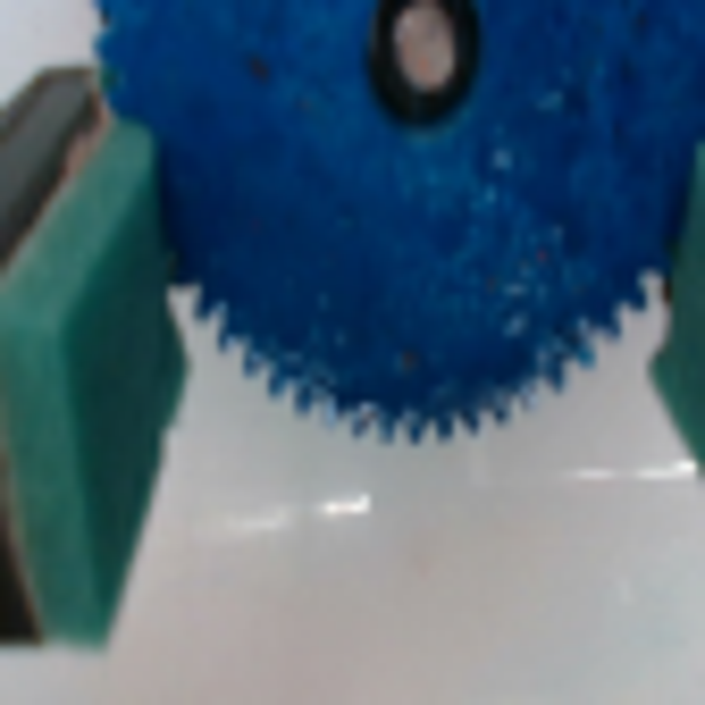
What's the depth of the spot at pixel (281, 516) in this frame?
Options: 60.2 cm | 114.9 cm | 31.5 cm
31.5 cm
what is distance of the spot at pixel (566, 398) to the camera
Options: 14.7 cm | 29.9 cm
29.9 cm
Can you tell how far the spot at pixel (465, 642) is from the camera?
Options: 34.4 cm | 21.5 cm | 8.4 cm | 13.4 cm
34.4 cm
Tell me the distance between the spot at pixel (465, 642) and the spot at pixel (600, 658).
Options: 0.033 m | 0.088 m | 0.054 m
0.088 m
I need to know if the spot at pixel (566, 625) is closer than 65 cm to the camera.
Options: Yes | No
Yes
